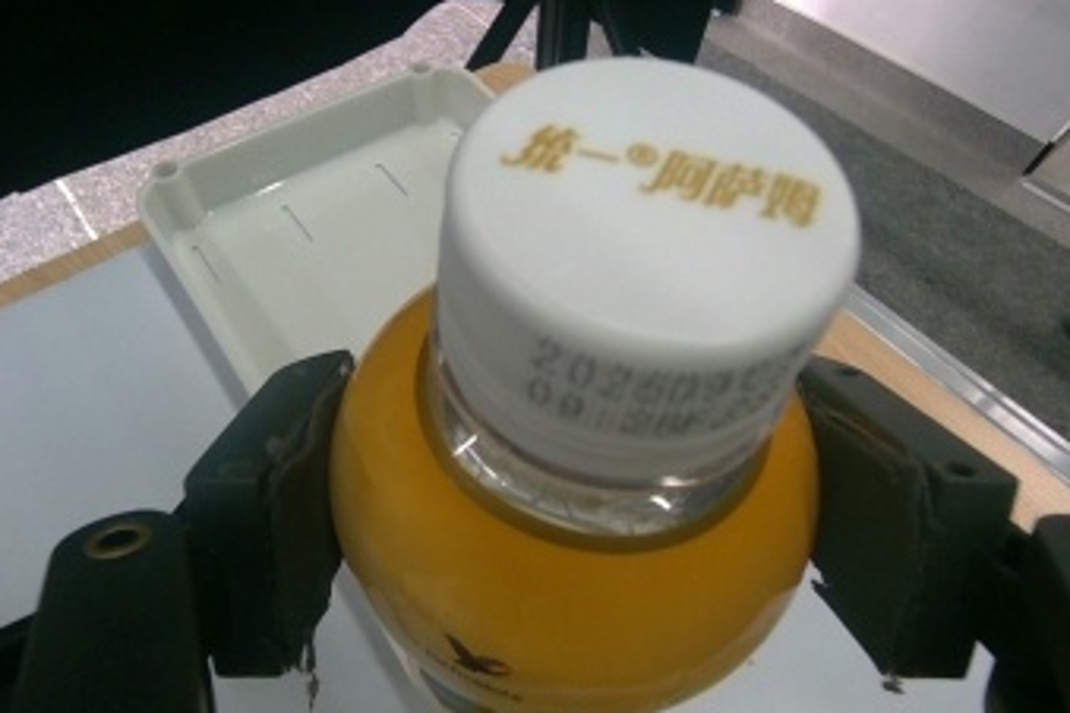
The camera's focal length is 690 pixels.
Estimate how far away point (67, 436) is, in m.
0.32
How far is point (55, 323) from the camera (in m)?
0.35
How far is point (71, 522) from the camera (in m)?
0.30
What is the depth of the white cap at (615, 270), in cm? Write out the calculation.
Real size ≈ 3.1 cm
Edge pixels: (443, 252), (842, 294)
Size in pixels = √((842 − 443)² + (294 − 252)²) = 401 px
Depth = focal length × real size / size in pixels = 690 × 3.1 / 401 = 5.3 cm
